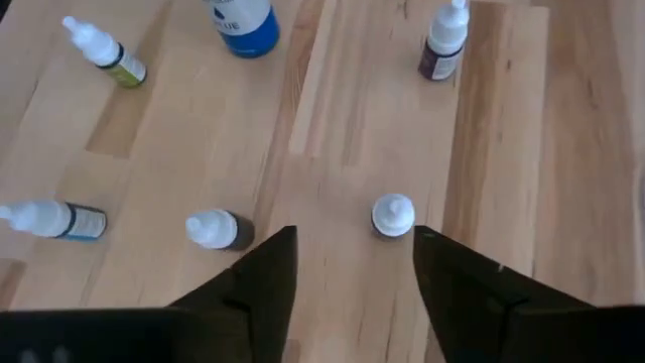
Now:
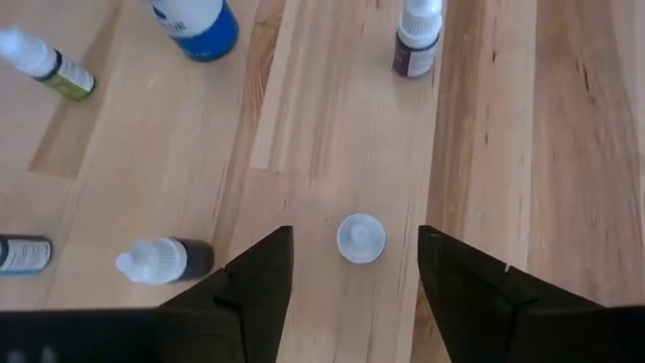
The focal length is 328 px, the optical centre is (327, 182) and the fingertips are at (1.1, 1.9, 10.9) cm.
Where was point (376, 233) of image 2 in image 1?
[409, 208]
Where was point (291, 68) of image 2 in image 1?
[327, 67]
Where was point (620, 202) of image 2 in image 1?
[617, 196]
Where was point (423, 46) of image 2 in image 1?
[449, 53]
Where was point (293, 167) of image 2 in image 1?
[327, 154]
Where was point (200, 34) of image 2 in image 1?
[247, 34]
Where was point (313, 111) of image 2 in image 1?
[346, 106]
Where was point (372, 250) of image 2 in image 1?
[404, 223]
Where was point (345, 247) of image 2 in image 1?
[380, 219]
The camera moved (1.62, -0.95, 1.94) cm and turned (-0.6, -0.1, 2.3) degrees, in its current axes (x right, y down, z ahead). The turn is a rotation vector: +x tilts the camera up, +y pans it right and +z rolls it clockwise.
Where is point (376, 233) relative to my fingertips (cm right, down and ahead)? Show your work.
Match in image 1: (409, 208)
Lens distortion: small
With the camera's turn undone = (409, 208) rotated by (0.6, 0.1, -2.3) degrees = (410, 201)
Disparity in x = 410 - 376 = 34 px
Pixels from centre = 410 - 327 = 83 px
Depth = (focal length * move right - pixels from centre * move ahead) / disparity = (328 * 1.62 - 83 * 1.94) / 34 = (531.36 - 161.02) / 34 = 370.34 / 34 = 10.9 cm
Right of the camera = (x - centre x) * depth / focal length = (376 - 327) * 10.9 / 328 = 1.6 cm
Down from the camera = (y - centre y) * depth / focal length = (233 - 182) * 10.9 / 328 = 1.7 cm
From the fingertips = (right, down, depth) - fingertips = (1.6, 1.7, 10.9) - (1.1, 1.9, 10.9) = (0.5, -0.2, 0.0) cm
Between the fingers? yes
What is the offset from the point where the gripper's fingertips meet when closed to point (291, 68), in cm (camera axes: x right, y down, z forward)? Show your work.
Match in image 1: (327, 67)
Lens distortion: small
With the camera's turn undone = (327, 67) rotated by (0.6, 0.1, -2.3) degrees = (323, 63)
Disparity in x = 323 - 291 = 32 px
Pixels from centre = 323 - 327 = -4 px
Depth = (focal length * move right - pixels from centre * move ahead) / disparity = (328 * 1.62 - (-4) * 1.94) / 32 = (531.36 - (-7.76)) / 32 = 539.12 / 32 = 16.8 cm
Right of the camera = (x - centre x) * depth / focal length = (291 - 327) * 16.8 / 328 = -1.8 cm
Down from the camera = (y - centre y) * depth / focal length = (68 - 182) * 16.8 / 328 = -5.8 cm
From the fingertips = (right, down, depth) - fingertips = (-1.8, -5.8, 16.8) - (1.1, 1.9, 10.9) = (-2.9, -7.7, 5.9) cm
Between the fingers? no
